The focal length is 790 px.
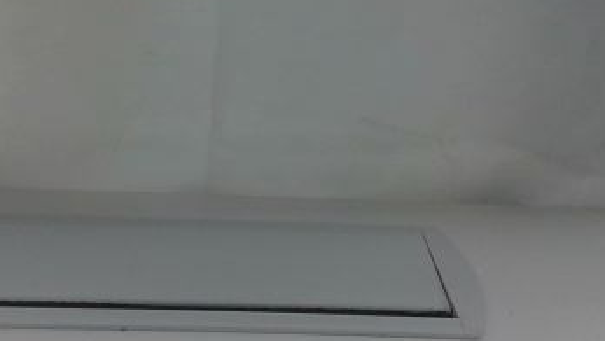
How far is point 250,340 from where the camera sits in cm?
42.8

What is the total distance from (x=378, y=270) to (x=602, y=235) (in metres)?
0.17

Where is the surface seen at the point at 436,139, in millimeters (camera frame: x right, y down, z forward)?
(95, -23, 568)

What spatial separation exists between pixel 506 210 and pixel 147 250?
25.6cm

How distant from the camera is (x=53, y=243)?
0.50 metres

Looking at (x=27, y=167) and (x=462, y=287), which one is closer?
(x=462, y=287)

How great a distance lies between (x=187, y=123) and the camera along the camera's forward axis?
0.55 metres

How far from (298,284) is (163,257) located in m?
0.09

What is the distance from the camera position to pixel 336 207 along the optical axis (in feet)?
1.88

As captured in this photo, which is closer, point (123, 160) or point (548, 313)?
point (548, 313)

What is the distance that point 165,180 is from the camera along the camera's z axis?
576mm

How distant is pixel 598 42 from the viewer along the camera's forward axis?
53.5 centimetres

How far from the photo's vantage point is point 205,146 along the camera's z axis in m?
0.56

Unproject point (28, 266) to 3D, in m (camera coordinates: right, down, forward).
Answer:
(-0.164, 0.058, 0.472)

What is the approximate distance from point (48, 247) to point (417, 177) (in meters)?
0.26

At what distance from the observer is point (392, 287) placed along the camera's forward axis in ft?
1.58

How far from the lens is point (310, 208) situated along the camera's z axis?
1.862 feet

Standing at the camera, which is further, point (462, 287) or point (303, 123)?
point (303, 123)

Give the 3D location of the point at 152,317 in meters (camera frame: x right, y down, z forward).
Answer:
(-0.082, 0.081, 0.438)

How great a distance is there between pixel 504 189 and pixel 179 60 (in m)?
0.25

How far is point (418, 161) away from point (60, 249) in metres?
0.26
